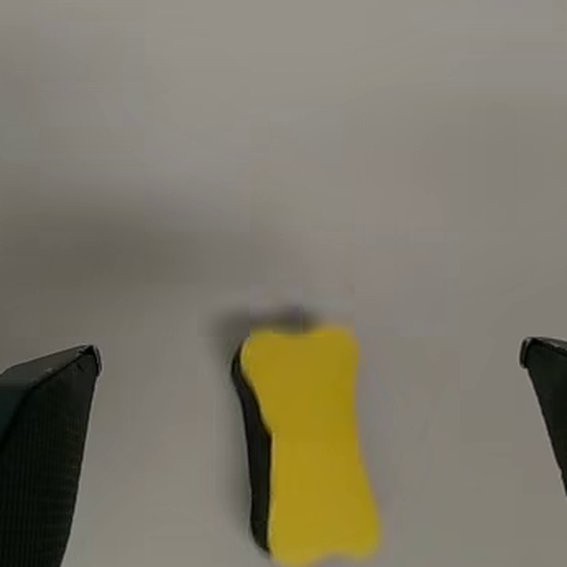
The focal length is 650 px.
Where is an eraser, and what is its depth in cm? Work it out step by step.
Position in the image: (309, 444)
Edge pixels: (291, 330), (319, 560)
Size in the image = sqrt((319 - 291)**2 + (560 - 330)**2) = 232 px
True size ~ 6.6 cm
Distance from the camera = focal length * true size / size in the image = 650 * 6.6 / 232 = 18.5 cm
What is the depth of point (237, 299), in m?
0.208
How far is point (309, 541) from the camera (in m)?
0.180
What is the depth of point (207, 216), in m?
0.213
